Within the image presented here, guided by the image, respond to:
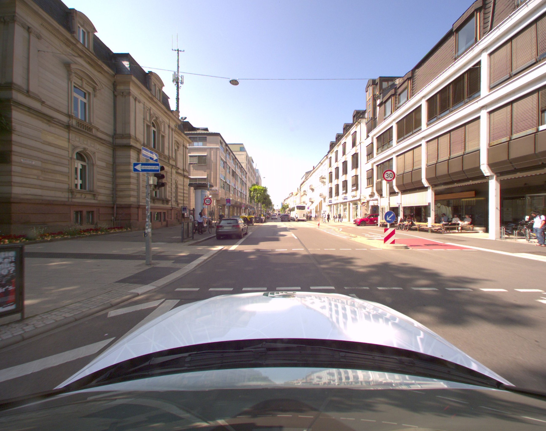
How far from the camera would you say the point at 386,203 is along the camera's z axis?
75.9 ft

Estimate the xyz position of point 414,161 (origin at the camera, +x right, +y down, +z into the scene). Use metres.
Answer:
(12.08, -4.63, 17.97)

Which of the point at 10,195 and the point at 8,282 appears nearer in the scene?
the point at 8,282

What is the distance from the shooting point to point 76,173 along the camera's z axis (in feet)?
44.3

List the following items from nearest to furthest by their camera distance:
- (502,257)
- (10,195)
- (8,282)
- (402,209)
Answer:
(8,282)
(502,257)
(10,195)
(402,209)

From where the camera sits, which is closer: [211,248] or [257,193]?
[211,248]

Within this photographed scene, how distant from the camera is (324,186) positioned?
5085cm

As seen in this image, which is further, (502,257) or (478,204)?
(478,204)

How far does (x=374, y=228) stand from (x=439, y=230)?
20.2 ft

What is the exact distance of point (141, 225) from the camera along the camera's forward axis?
17.1 meters

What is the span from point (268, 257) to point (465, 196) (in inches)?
707

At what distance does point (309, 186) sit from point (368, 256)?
58.7 m

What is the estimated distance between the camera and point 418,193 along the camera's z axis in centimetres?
1800

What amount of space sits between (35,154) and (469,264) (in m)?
19.7

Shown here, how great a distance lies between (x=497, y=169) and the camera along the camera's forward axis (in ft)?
37.0

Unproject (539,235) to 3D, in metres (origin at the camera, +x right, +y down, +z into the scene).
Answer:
(12.21, 0.99, 9.50)

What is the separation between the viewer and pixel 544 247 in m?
9.02

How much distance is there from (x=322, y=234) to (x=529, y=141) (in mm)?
11786

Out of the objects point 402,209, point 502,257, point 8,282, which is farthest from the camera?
point 402,209

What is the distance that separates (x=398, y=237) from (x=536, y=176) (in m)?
8.05

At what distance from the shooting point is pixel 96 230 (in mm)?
13396

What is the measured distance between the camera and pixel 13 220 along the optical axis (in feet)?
32.2

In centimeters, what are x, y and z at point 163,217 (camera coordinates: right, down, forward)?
(-1174, 36, 2112)
